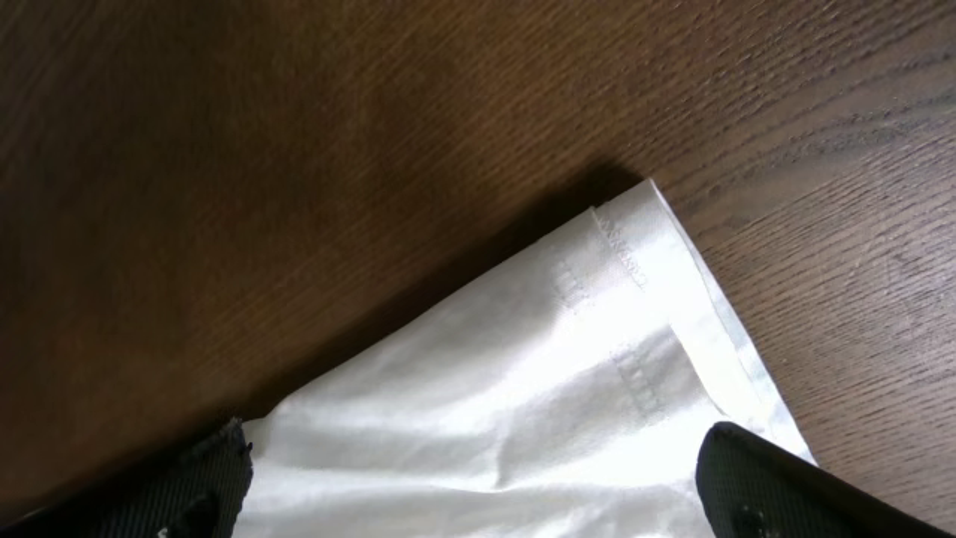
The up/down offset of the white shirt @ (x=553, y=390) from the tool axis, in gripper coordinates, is 3.5 cm down.
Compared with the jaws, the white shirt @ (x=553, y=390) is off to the right.
